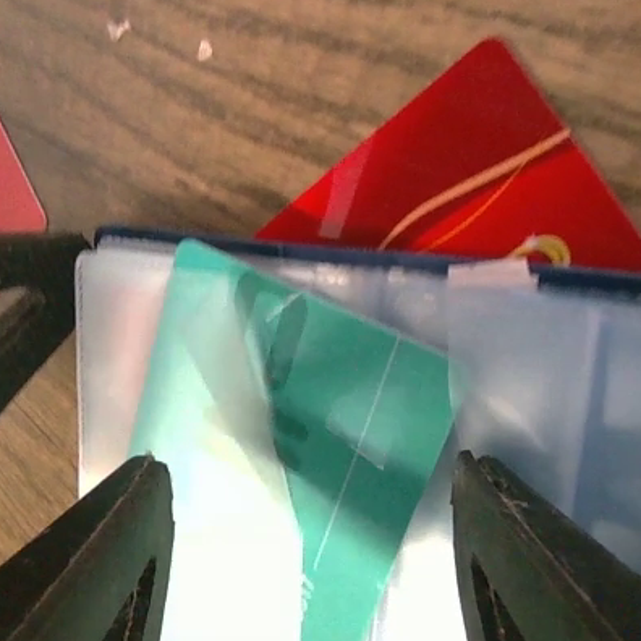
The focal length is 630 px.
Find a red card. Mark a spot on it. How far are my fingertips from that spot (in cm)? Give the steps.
Where the fingertips would meet: at (313, 495), depth ≈ 9.5 cm
Red card: at (473, 170), depth ≈ 9.7 cm
Ahead = object depth - fingertip depth = 9.7 - 9.5 = 0.2 cm
Right of the fingertips ≈ 2.5 cm
Down from the fingertips ≈ -4.9 cm
Straight-line distance = sqrt(ahead^2 + right^2 + down^2) = sqrt(0.2^2 + 2.5^2 + (-4.9)^2) = 5.5 cm
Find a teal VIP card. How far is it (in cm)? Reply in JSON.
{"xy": [297, 420], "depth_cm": 10.1}
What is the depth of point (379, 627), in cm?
10.3
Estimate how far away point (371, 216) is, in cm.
10.7
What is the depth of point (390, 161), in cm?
10.5
